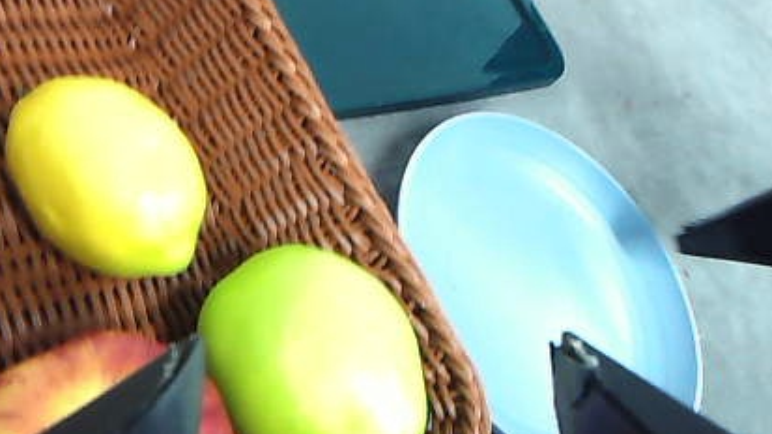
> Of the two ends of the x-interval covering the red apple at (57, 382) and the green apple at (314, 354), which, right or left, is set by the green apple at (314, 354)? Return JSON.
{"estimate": "right"}
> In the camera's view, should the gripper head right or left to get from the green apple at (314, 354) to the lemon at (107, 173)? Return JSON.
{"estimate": "left"}
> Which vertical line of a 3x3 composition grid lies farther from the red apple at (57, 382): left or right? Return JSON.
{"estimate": "right"}
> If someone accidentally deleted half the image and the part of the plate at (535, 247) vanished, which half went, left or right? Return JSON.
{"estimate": "right"}
